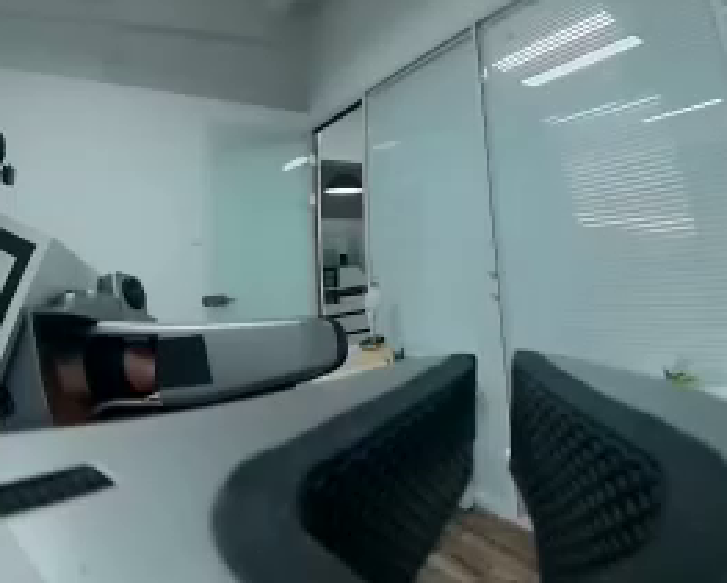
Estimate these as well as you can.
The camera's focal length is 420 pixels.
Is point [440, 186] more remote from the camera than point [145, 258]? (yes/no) No.
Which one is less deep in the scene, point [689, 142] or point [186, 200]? Between point [689, 142] and point [186, 200], the one more in the foreground is point [689, 142].
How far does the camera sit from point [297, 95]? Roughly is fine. Seen from the camera, point [297, 95] lies at a depth of 3.3m.
